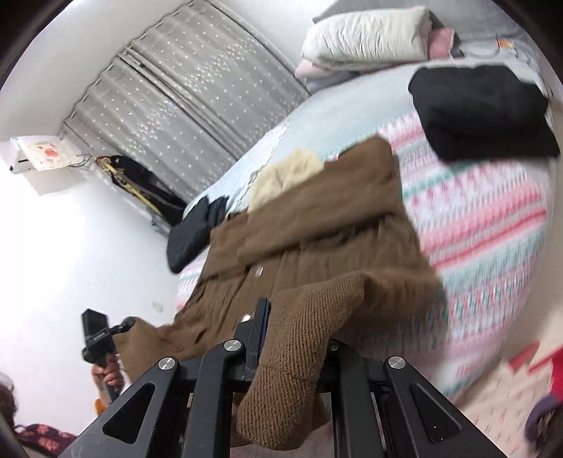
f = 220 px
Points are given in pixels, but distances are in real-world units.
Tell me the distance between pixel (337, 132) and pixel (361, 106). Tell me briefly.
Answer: ~193mm
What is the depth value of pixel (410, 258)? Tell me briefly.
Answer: About 211mm.
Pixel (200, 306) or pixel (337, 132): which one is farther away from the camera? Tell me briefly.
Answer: pixel (337, 132)
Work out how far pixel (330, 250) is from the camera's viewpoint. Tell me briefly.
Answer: It's about 330mm away.
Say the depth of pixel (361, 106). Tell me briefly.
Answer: Estimated at 660mm.
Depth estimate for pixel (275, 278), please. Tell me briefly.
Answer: Pixel (275, 278) sits about 375mm away.
